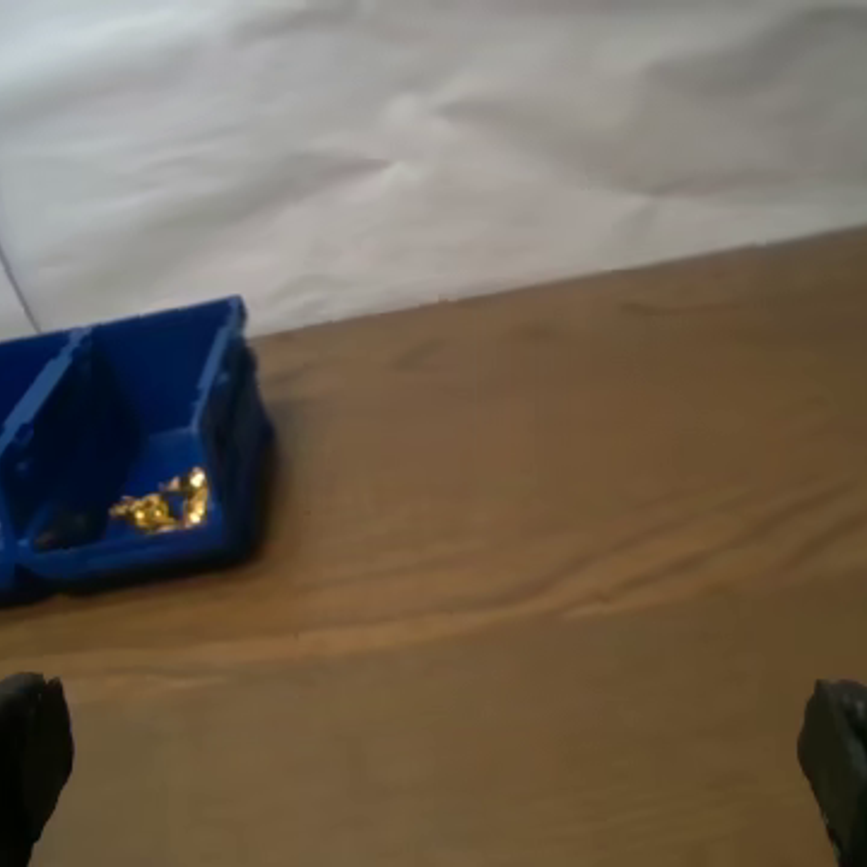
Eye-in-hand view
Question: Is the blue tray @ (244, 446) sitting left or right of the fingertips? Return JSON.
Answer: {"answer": "left"}

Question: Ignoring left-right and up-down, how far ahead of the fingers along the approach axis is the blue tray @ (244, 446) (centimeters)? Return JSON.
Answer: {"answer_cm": 28.7}

